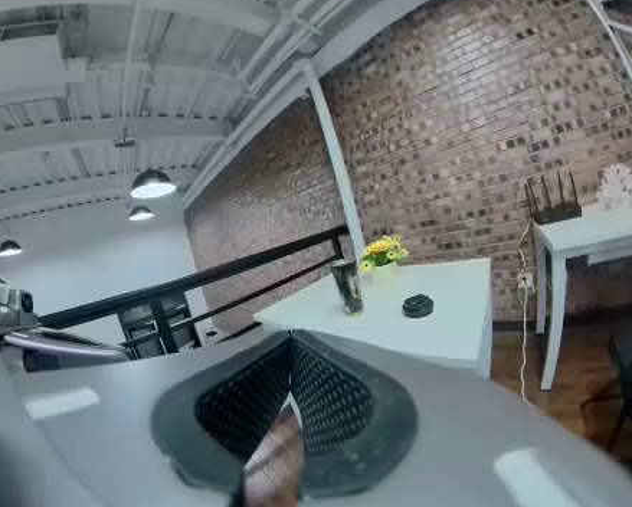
**Taking 34 centimetres as the threshold, is the cup near [347, 287] beyond it from the camera? (Y/N)**
Y

**Where along the depth axis is the spot at [376, 151], counting from the camera? Say it as you would aloud.**
one hundred fifty-one centimetres

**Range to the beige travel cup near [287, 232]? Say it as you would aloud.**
no beige travel cup visible

